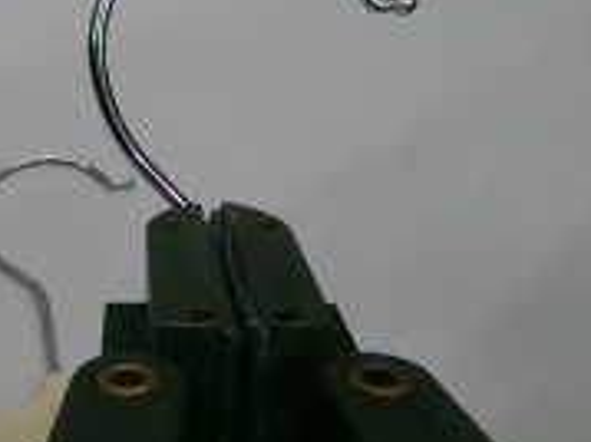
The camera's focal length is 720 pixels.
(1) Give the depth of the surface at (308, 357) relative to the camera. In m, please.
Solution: Measured from the camera, the surface at (308, 357) is 0.080 m away.
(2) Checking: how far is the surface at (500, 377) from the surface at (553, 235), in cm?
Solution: distance from the surface at (500, 377) to the surface at (553, 235) is roughly 6.5 cm
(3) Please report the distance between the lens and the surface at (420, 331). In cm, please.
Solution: The depth of the surface at (420, 331) is 23.0 cm.
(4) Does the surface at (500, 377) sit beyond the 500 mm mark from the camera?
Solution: No.
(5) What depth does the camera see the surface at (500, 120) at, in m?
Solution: From the viewpoint of this photo, the surface at (500, 120) is 0.301 m away.
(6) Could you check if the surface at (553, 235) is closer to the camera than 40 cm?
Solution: Yes.
